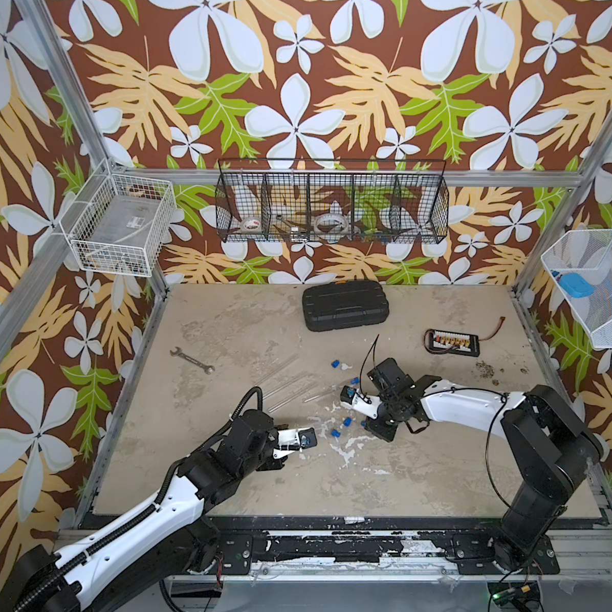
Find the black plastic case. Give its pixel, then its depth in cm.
(339, 304), 110.2 cm
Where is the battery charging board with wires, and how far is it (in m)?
(437, 340), 1.079 m
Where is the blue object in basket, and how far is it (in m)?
(576, 286), 0.872 m
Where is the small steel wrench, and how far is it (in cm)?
(177, 351), 107.6 cm
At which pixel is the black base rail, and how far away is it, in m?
(342, 546), 0.768 m
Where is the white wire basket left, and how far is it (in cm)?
(118, 221), 87.0 cm
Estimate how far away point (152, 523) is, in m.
0.501
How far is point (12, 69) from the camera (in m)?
0.666
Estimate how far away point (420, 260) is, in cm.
119.4
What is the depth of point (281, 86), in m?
0.803
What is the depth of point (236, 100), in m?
0.826
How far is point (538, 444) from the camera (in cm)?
47.8
